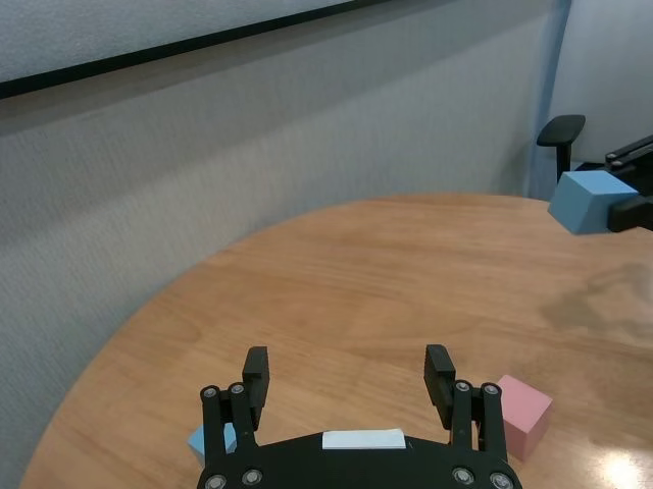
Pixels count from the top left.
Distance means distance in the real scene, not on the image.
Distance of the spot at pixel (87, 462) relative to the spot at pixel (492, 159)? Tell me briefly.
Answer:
109.8 centimeters or so.
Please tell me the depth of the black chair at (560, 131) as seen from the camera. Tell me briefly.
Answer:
107.0 centimeters, roughly.
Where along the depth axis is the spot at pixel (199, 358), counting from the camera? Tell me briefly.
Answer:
37.1 centimeters, roughly.
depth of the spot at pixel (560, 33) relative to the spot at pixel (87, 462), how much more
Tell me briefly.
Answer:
By about 91.3 centimeters.
